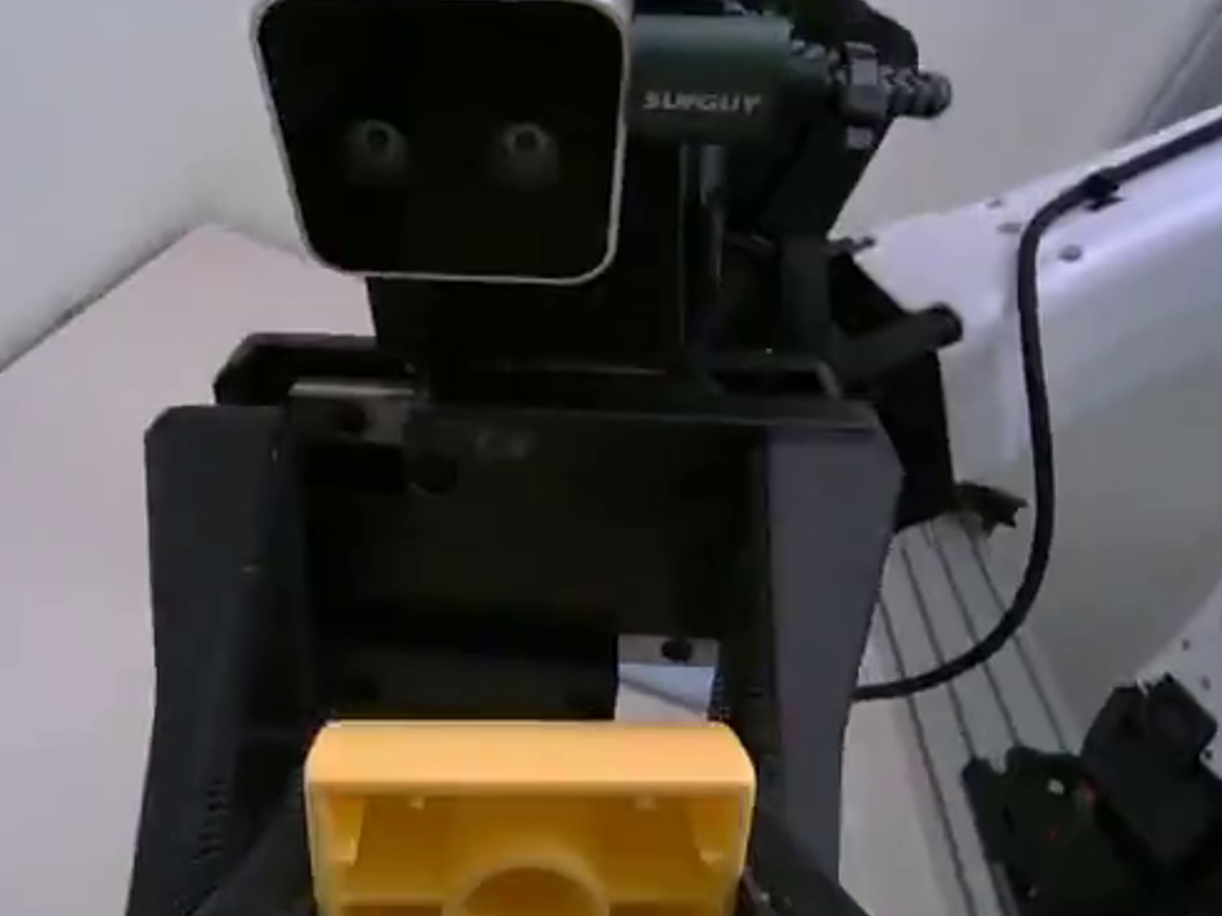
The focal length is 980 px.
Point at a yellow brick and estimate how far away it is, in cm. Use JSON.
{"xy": [531, 757], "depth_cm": 6.8}
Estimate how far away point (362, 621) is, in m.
0.164
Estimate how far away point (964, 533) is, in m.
0.870
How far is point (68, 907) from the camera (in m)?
0.401
